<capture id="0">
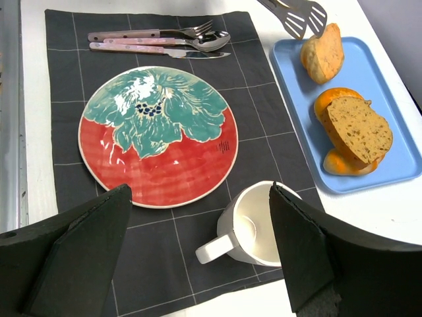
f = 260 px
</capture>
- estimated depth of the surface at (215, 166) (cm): 36.5
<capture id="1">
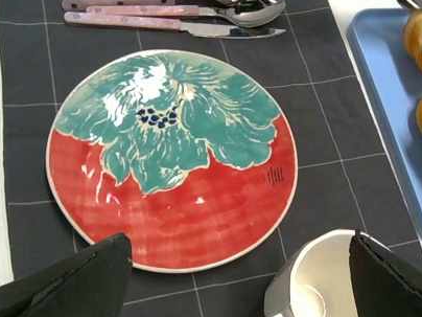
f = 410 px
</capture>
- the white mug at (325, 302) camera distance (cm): 33.2
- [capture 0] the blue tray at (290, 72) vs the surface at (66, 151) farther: blue tray at (290, 72)
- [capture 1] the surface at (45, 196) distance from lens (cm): 36.2
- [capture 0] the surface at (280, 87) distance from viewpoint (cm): 46.6
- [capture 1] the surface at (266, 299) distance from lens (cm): 31.0
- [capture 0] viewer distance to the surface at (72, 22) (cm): 42.1
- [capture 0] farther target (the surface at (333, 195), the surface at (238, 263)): surface at (333, 195)
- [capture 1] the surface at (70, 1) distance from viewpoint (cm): 45.5
